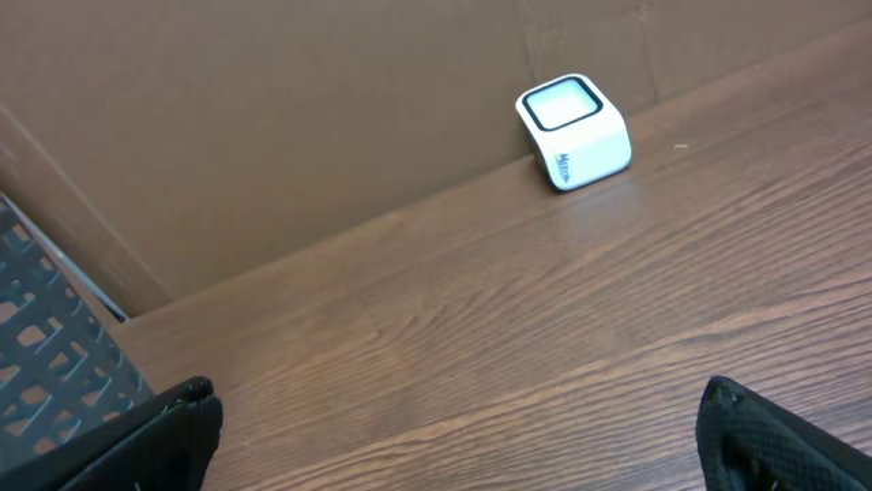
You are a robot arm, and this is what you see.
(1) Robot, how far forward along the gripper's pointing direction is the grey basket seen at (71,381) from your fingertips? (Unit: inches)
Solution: 4.7 inches
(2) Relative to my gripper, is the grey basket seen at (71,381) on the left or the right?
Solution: left
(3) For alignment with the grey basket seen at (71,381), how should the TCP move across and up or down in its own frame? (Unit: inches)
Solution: left 8.2 inches / down 4.2 inches
